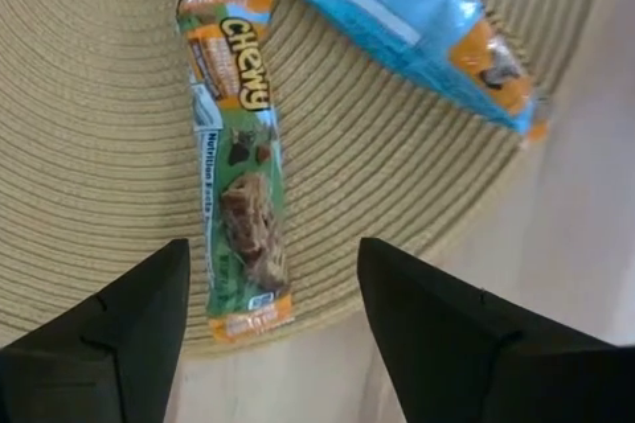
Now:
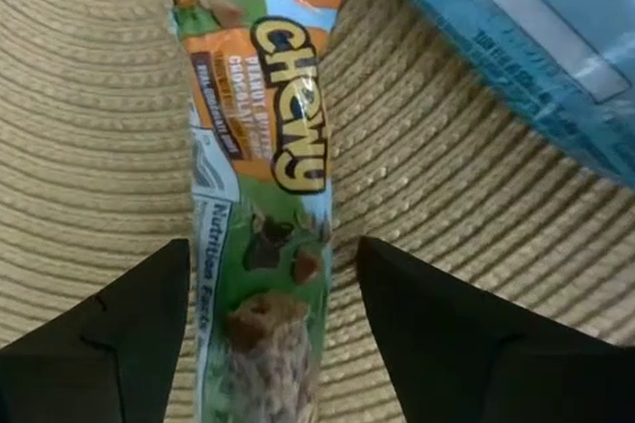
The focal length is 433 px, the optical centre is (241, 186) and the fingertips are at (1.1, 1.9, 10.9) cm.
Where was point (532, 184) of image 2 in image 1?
[402, 106]
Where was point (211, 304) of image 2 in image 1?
[211, 194]
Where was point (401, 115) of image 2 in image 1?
[316, 72]
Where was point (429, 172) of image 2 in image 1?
[339, 105]
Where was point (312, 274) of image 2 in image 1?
[267, 157]
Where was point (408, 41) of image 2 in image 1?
[314, 29]
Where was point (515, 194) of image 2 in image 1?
[393, 113]
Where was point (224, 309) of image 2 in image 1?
[219, 193]
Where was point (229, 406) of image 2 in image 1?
[228, 251]
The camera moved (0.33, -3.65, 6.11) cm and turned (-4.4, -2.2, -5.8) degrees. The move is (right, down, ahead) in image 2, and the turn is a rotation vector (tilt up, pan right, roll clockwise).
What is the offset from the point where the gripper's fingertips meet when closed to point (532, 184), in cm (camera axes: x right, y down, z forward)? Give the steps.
Match in image 1: (402, 106)
Lens distortion: small
With the camera's turn undone = (402, 106) rotated by (4.4, 2.2, 5.8) degrees = (433, 88)
Disparity in x = 433 - 532 = -99 px
Pixels from centre = 433 - 241 = 192 px
Depth = (focal length * move right - pixels from centre * move ahead) / disparity = (433 * 0.33 - 192 * 6.11) / (-99) = (142.89 - 1173.12) / (-99) = -1030.23 / (-99) = 10.4 cm
Right of the camera = (x - centre x) * depth / focal length = (532 - 241) * 10.4 / 433 = 7.0 cm
Down from the camera = (y - centre y) * depth / focal length = (184 - 186) * 10.4 / 433 = 0.0 cm
From the fingertips = (right, down, depth) - fingertips = (7.0, 0.0, 10.4) - (1.1, 1.9, 10.9) = (5.9, -1.9, -0.5) cm
Would closing now pinch that exact spot? no
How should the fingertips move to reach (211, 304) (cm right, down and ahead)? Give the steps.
Match in image 1: (211, 194)
Lens distortion: small
With the camera's turn undone = (211, 194) rotated by (4.4, 2.2, 5.8) degrees = (229, 159)
Disparity in y = 159 - 304 = -145 px
Pixels from centre = 159 - 186 = -27 px
Depth = (focal length * move down - pixels from centre * move ahead) / disparity = (433 * (-3.65) - (-27) * 6.11) / (-145) = (-1580.45 - (-164.97)) / (-145) = -1415.48 / (-145) = 9.8 cm
Right of the camera = (x - centre x) * depth / focal length = (211 - 241) * 9.8 / 433 = -0.7 cm
Down from the camera = (y - centre y) * depth / focal length = (304 - 186) * 9.8 / 433 = 2.7 cm
From the fingertips = (right, down, depth) - fingertips = (-0.7, 2.7, 9.8) - (1.1, 1.9, 10.9) = (-1.8, 0.8, -1.1) cm
Would closing now pinch that exact spot? yes
